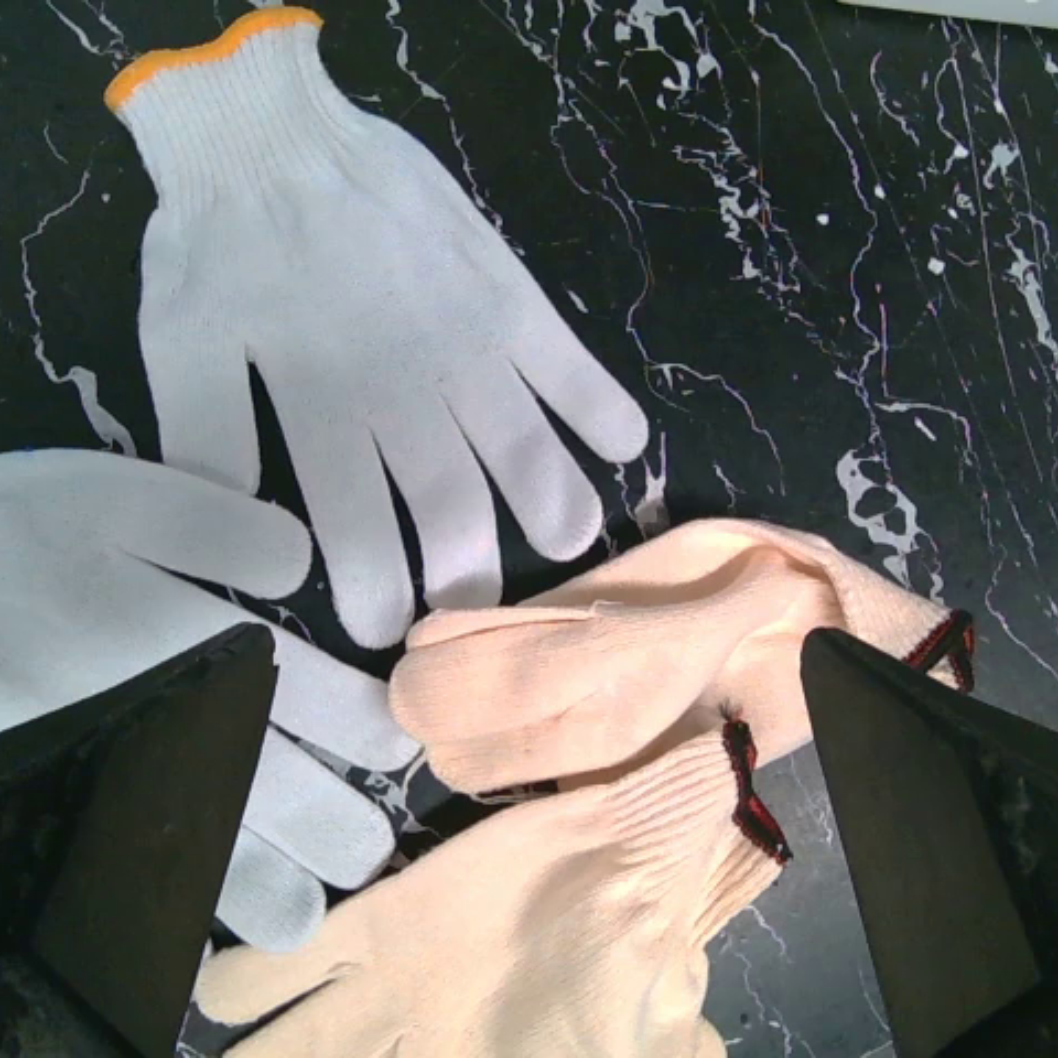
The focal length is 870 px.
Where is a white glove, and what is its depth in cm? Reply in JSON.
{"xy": [316, 252], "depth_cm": 29.3}
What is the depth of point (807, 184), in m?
0.330
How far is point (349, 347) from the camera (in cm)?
29.4
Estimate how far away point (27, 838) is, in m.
0.080
